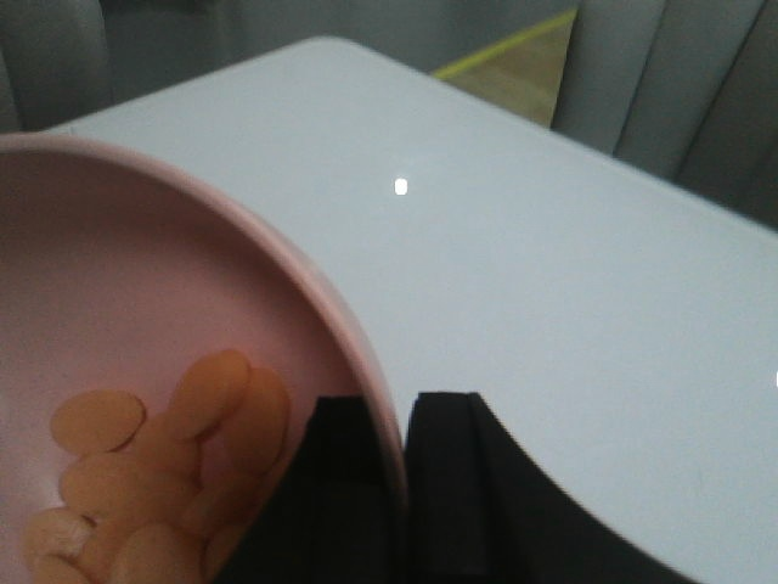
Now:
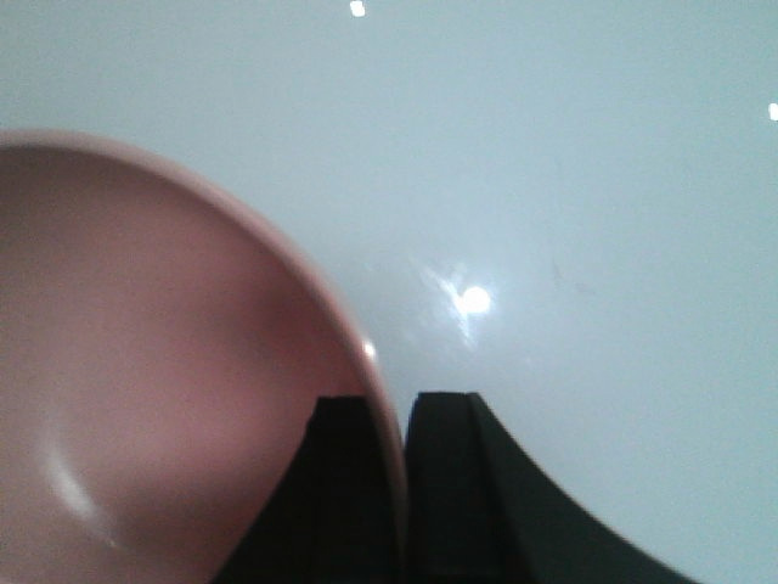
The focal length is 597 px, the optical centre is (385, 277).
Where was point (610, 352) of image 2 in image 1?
out of view
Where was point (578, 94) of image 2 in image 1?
[703, 368]
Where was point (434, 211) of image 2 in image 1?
hidden
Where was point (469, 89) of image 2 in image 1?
[582, 336]
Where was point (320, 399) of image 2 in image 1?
on the gripper
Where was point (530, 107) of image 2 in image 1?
[651, 372]
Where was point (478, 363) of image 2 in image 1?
out of view
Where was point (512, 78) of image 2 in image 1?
[628, 333]
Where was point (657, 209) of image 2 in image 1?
out of view
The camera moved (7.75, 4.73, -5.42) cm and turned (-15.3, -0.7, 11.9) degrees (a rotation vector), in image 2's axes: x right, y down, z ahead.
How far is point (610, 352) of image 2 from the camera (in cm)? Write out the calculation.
Match in image 1: out of view, so can't triangulate
Depth: about 35.9 cm
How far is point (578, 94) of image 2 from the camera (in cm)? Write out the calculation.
Match in image 1: (703, 368)
Lens distortion: small
Corrected for the turn = (703, 368) rotated by (15.3, 0.7, -11.9) degrees = (711, 139)
Shift in x = 711 - 578 = 133 px
Pixels from centre = 711 - 385 = 326 px
Depth = (focal length * move right - pixels from centre * move ahead) / shift = (597 * 7.75 - 326 * (-5.42)) / 133 = (4626.75 - (-1766.92)) / 133 = 6393.67 / 133 = 48.1 cm
